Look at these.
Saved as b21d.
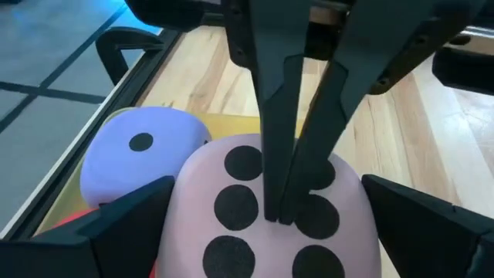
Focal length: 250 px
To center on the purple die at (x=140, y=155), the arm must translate left.
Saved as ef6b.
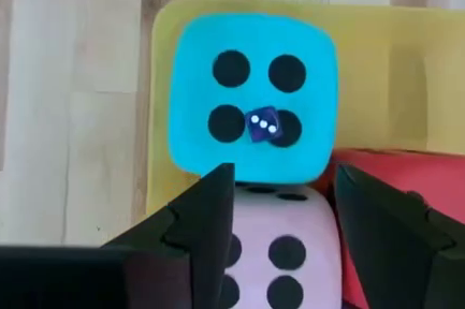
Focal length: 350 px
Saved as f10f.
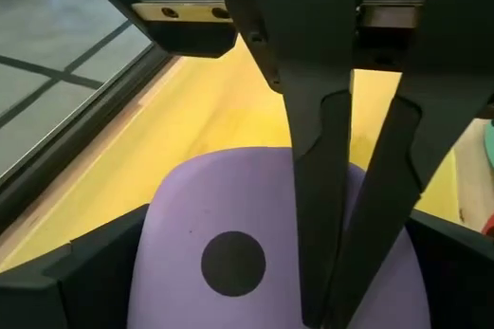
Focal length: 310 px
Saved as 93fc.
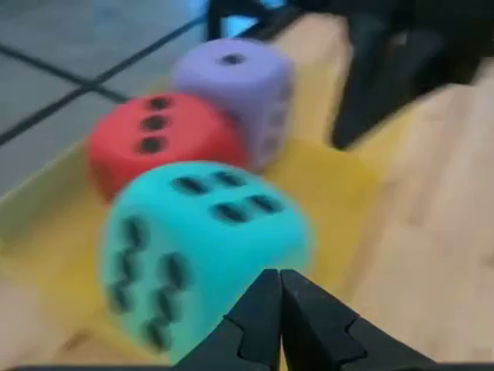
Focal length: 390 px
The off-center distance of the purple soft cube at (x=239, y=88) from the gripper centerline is 0.6 inches to the left.
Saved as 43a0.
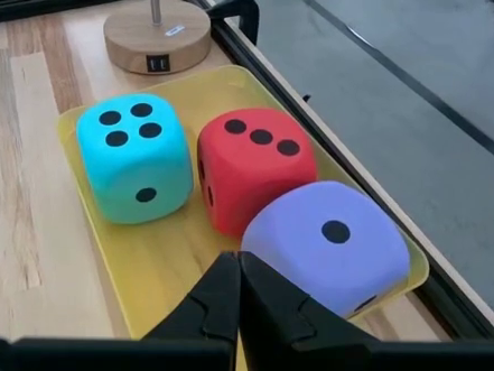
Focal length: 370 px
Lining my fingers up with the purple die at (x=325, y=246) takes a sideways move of 2.4 inches to the right.
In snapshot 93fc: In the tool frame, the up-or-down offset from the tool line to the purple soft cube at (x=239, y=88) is 1.9 inches up.
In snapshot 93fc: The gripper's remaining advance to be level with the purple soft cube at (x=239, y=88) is 7.2 inches.
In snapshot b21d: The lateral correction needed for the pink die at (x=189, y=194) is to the left.
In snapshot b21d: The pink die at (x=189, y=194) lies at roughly 3.7 inches from the camera.
